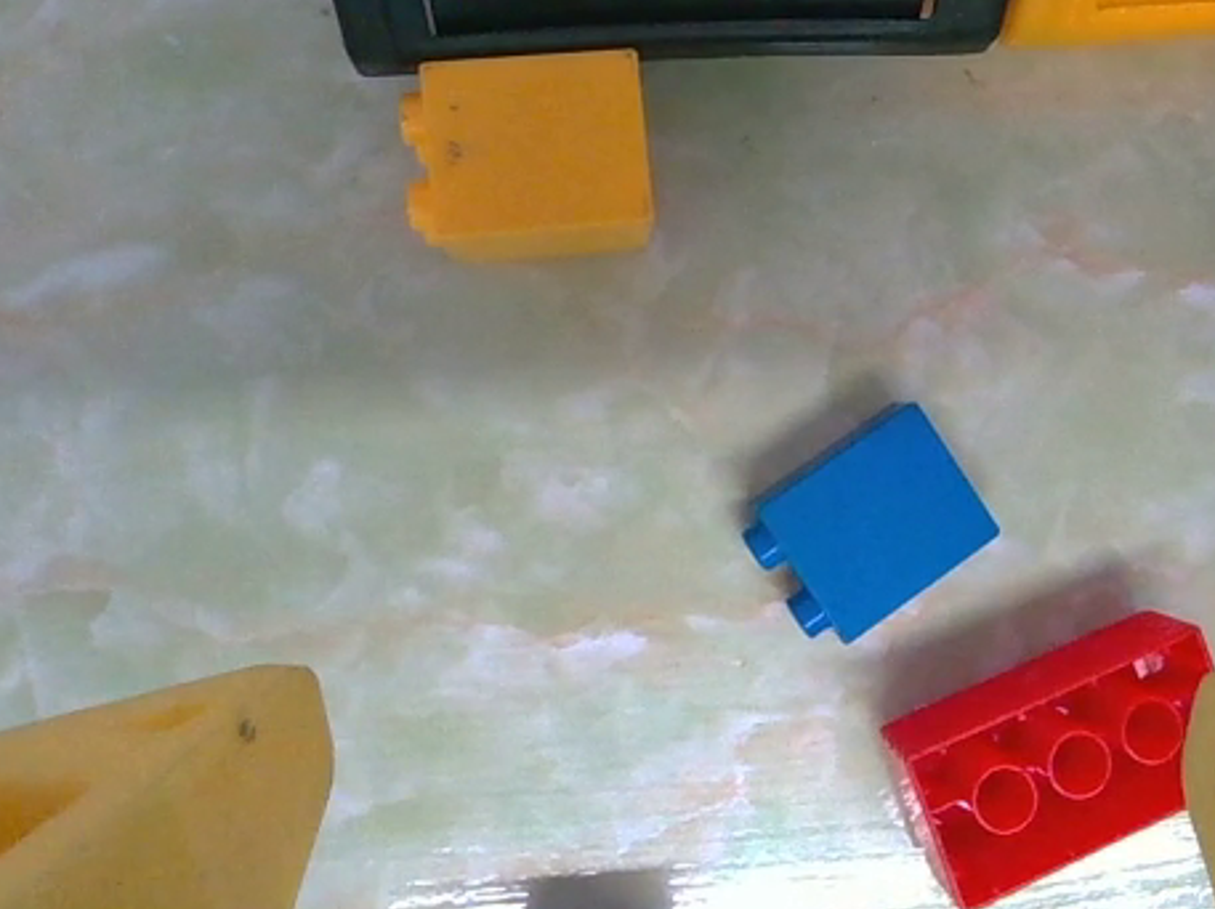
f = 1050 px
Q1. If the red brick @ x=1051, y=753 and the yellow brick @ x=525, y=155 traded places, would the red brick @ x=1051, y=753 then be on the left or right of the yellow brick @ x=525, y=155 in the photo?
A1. left

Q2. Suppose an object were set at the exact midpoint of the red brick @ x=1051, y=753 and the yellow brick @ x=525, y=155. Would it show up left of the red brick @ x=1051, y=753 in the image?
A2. yes

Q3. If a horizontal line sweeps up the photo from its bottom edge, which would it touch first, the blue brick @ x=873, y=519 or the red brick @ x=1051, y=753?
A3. the red brick

